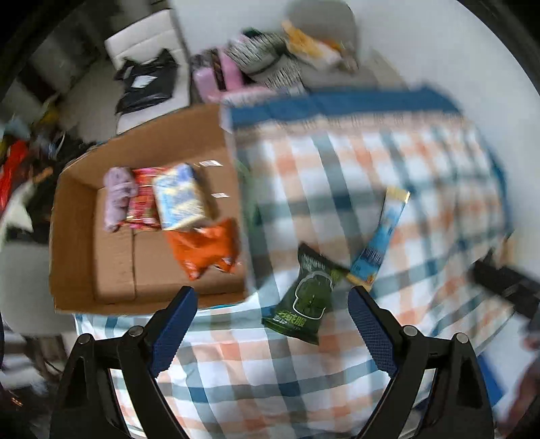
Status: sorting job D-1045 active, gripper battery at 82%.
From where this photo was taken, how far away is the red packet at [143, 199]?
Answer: 11.6 in or so.
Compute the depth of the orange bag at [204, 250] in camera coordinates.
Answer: 10.1 in, roughly.
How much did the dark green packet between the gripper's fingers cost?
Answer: The photo doesn't show a price, so I can't tell what it cost.
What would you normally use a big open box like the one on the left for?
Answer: It's normally used for storing, carrying or shipping things.
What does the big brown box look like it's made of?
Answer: It seems to be made of cardboard.
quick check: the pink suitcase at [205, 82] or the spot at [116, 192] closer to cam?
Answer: That would be the spot at [116, 192].
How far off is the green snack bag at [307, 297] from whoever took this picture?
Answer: I'd say 9.9 in.
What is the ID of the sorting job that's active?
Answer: It's D-1045.
